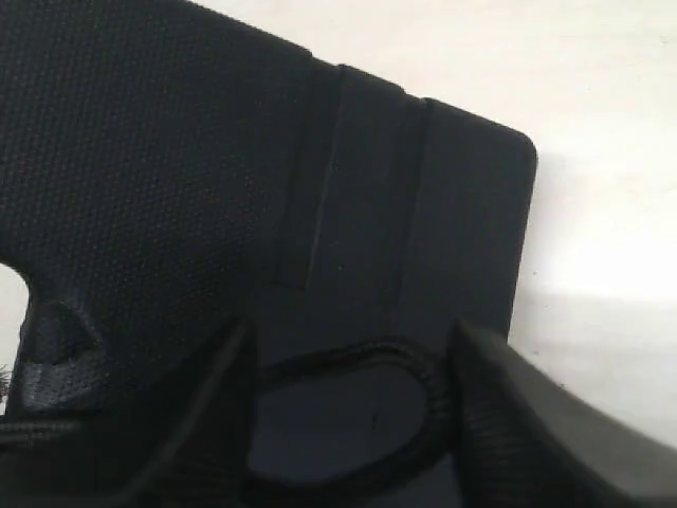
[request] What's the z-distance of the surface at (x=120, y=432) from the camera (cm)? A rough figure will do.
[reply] 7 cm
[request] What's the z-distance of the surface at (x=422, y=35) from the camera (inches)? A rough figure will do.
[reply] 11 in
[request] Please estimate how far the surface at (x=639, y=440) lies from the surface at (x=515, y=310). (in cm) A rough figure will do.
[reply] 19 cm
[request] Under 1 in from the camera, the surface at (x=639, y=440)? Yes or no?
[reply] no
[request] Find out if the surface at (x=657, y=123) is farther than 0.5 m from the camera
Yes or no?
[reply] no
